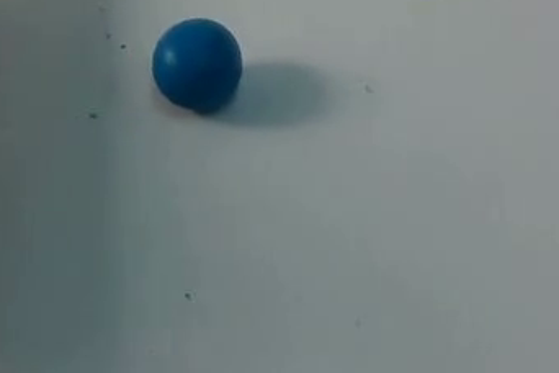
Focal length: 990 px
How broad is the blue ball? Report lengths in cm. -> 4.2
Compute the depth of the blue ball in camera coordinates. Report lengths in cm. -> 46.0
